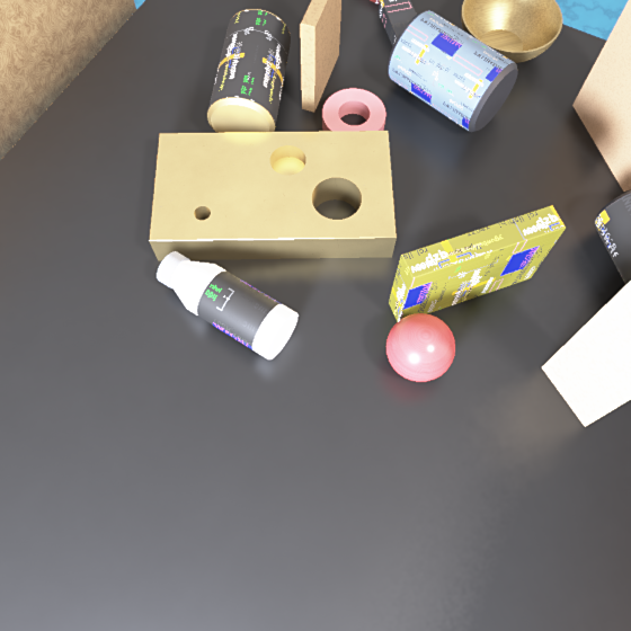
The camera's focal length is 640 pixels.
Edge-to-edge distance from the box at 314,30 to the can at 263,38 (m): 0.019
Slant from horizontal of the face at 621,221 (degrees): 56
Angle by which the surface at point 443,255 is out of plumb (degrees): 90
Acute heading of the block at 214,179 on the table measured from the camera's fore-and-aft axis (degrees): 88
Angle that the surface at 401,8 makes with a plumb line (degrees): 90
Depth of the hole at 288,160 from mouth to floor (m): 0.017
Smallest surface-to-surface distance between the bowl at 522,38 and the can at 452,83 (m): 0.011
